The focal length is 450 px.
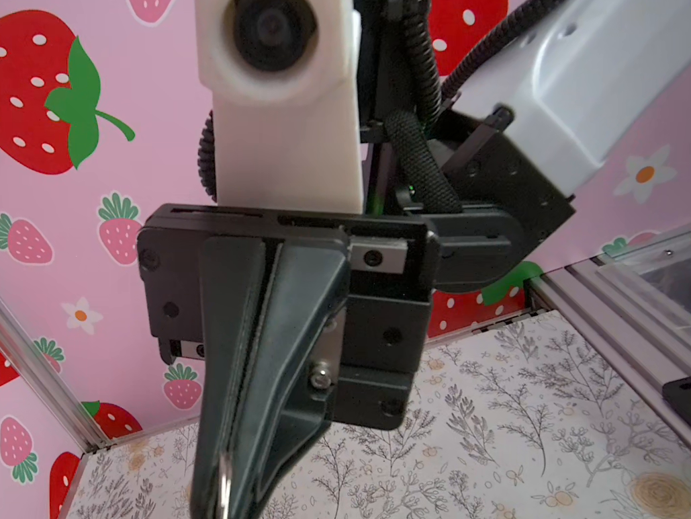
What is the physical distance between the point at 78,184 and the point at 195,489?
55.5cm

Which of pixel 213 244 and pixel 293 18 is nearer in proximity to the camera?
pixel 293 18

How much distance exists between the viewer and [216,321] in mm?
117

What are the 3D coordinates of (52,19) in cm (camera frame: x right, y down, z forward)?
(-31.8, -24.8, 45.0)

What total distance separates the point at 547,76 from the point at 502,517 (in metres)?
0.36

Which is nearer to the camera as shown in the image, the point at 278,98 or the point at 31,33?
the point at 278,98

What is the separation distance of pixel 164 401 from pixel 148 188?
0.35 m

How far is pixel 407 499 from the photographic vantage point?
1.549 ft

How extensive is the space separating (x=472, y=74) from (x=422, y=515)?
373 millimetres

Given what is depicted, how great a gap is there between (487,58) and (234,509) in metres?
0.23

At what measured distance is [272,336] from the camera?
0.12 m

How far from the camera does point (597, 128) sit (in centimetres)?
24.4

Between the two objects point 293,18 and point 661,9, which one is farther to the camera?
point 661,9

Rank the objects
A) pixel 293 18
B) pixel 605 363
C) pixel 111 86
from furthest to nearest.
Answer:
pixel 605 363 > pixel 111 86 > pixel 293 18

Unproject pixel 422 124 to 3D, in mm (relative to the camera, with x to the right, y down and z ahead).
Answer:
(30, -56, 230)

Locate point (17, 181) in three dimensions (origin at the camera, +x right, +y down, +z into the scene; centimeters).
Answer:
(-42.5, -10.0, 51.0)

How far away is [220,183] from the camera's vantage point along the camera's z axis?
15.3 centimetres

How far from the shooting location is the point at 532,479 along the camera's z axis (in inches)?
18.38

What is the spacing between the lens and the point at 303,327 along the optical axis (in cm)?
11.8

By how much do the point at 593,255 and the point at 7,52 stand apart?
0.77m

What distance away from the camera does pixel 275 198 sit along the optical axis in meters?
0.16

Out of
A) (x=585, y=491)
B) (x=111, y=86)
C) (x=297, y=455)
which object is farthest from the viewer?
(x=111, y=86)

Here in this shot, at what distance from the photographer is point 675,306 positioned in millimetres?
597
